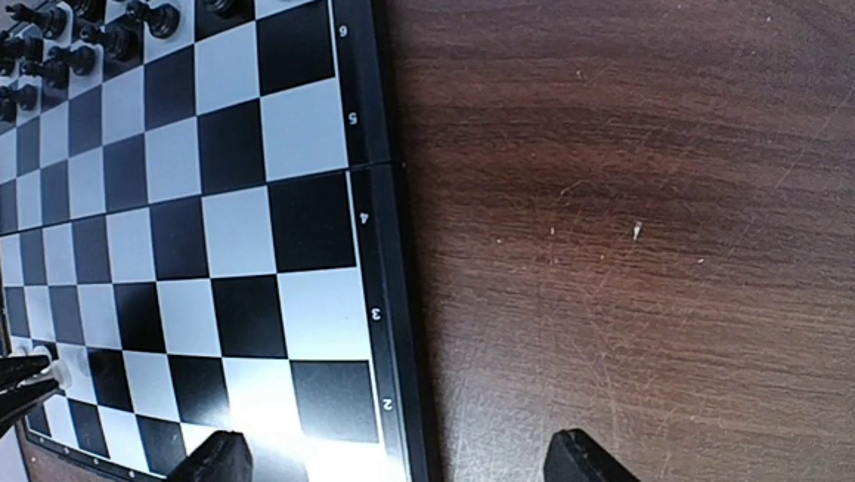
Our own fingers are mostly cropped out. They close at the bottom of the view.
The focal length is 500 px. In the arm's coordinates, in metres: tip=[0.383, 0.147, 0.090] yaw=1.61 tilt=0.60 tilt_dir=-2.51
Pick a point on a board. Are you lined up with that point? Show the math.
Board: at (207, 256)
Where the gripper would land if lowered vertically: (478, 367)
Offset right in the image ≈ -0.101 m
Offset up in the image ≈ 0.039 m
Image right, in the arm's axes = (cos(yaw), sin(yaw)) = (cos(1.61), sin(1.61)) = (-0.039, 0.999)
Image up, in the arm's axes = (-sin(yaw), cos(yaw)) = (-0.999, -0.039)
Move = offset right × image right + offset up × image up = -0.101 × (-0.039, 0.999) + 0.039 × (-0.999, -0.039) = (-0.035, -0.102) m
New position = tip + move = (0.383, 0.147) + (-0.035, -0.102) = (0.348, 0.045) m
Distance to move = √((-0.035)² + (-0.102)²) = 0.108 m
Lined up (within 0.02 m)? 0.108 ≥ 0.02, so no
